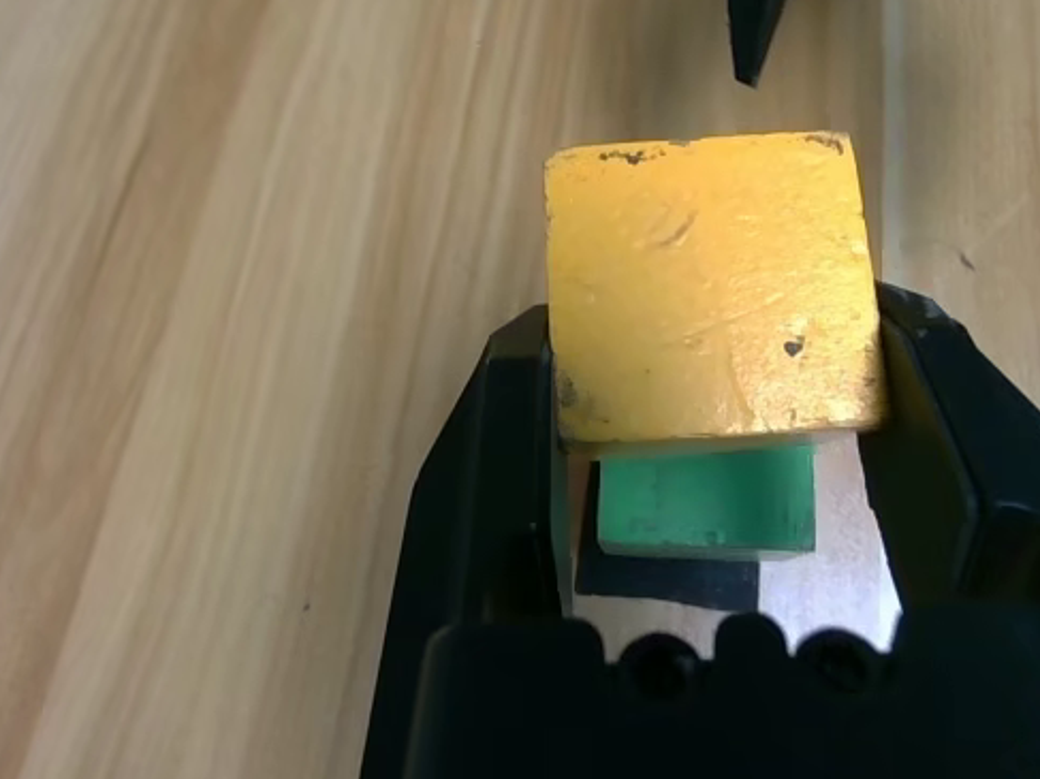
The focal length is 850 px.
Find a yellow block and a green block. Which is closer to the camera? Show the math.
Yellow block: at (712, 293), depth ≈ 11.0 cm
Green block: at (722, 506), depth ≈ 16.6 cm
Comparison: 11.0 < 16.6
Answer: yellow block
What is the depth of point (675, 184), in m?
0.11
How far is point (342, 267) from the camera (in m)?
0.26
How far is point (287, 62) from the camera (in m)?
0.28
